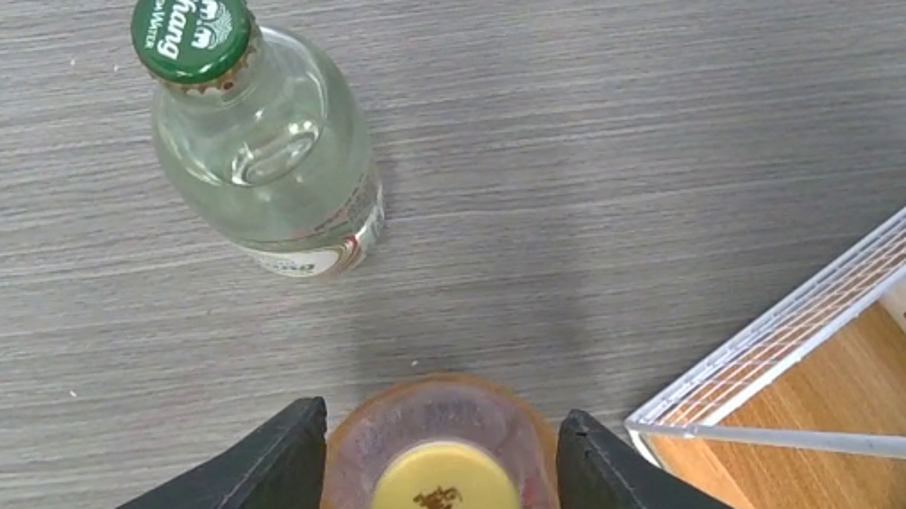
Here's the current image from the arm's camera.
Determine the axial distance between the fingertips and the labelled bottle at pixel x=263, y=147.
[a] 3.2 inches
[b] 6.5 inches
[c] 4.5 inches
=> a
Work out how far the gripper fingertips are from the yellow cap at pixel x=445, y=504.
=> 0.8 inches.
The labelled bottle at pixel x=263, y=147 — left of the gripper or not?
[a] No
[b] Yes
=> b
